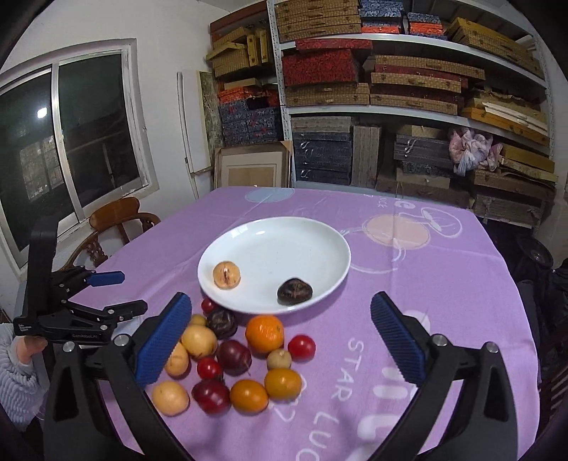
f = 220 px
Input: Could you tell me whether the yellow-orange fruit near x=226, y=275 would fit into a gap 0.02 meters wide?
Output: No
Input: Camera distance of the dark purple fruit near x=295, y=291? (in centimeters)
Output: 29.6
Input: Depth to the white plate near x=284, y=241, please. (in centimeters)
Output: 44.9
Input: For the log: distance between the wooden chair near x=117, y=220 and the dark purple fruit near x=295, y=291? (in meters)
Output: 1.083
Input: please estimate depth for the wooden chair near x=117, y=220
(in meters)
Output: 0.912
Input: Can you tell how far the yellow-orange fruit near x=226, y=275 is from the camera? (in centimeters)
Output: 33.2
